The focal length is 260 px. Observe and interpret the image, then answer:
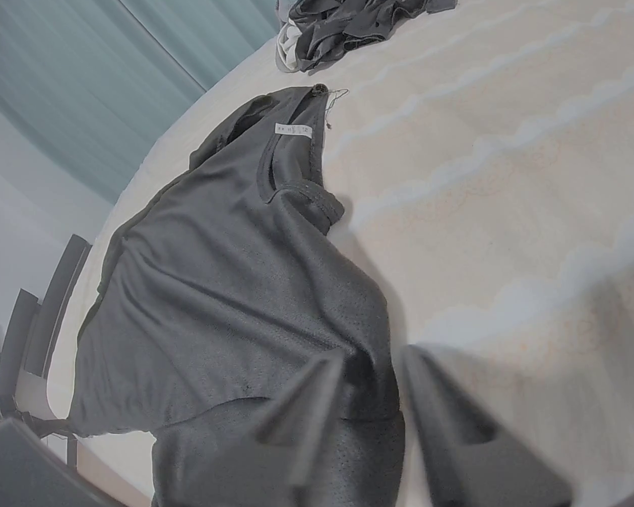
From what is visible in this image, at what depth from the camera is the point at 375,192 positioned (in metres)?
0.15

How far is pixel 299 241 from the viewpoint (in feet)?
0.37

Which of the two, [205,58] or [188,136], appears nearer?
[188,136]

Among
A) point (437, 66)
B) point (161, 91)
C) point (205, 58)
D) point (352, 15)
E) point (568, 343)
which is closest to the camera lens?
point (568, 343)

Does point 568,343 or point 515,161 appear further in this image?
point 515,161

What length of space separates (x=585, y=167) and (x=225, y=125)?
0.38 meters

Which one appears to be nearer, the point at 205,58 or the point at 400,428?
the point at 400,428

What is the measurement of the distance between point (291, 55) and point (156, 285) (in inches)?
14.94

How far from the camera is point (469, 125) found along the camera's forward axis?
0.407 feet

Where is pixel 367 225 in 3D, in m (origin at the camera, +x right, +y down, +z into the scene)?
(0.028, -0.015, 0.141)

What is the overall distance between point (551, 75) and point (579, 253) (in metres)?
0.13

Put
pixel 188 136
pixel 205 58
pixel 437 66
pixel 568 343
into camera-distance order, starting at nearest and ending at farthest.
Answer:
pixel 568 343, pixel 437 66, pixel 188 136, pixel 205 58

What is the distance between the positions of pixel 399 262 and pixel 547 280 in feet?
0.21

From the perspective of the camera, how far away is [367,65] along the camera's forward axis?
0.24 m

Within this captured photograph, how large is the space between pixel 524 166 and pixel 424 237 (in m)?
0.06

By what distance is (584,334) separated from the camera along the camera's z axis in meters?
0.06

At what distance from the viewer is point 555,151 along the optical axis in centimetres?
8.5

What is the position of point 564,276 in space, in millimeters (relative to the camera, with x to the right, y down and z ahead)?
(89, 12, 70)

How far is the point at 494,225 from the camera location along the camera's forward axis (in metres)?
0.10

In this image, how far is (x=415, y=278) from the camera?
0.363 ft

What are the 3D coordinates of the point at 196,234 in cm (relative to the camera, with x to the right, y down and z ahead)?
(-12.8, -1.7, 27.1)

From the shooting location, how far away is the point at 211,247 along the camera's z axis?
23.5 centimetres

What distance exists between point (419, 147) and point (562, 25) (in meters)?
0.18
